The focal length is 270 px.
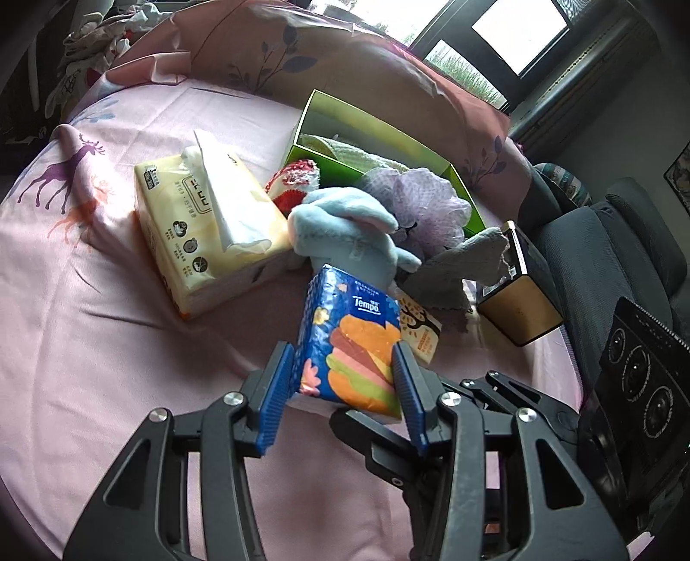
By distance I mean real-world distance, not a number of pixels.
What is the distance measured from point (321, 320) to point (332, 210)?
0.08 metres

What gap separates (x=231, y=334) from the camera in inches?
6.54

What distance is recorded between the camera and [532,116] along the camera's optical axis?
893 millimetres

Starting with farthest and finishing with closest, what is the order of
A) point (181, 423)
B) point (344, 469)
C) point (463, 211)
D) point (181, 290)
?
point (463, 211) > point (344, 469) > point (181, 290) > point (181, 423)

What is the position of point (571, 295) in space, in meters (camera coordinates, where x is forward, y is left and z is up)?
(0.658, -0.767, -0.046)

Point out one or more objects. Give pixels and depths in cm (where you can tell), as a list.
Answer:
- cream tissue pack (207, 225): 13.8 cm
- blue plush toy (345, 229): 15.8 cm
- open green box (328, 106): 32.9 cm
- Tempo tissue pack (345, 302): 12.7 cm
- pink bedsheet (108, 324)

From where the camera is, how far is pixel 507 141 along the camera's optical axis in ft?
1.99

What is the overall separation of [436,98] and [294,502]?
0.73 metres

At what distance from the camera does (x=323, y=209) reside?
169 mm

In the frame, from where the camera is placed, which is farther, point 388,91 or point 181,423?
point 388,91

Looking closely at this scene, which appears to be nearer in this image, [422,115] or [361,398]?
[361,398]

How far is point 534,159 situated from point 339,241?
153.2 centimetres

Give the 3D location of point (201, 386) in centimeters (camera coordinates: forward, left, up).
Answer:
(13.6, 8.9, -6.4)

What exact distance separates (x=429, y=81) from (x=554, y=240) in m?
0.72

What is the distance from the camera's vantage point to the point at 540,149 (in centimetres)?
101.6

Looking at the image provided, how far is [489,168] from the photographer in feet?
2.01

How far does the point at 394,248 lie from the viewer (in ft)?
0.59

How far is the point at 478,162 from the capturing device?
602mm
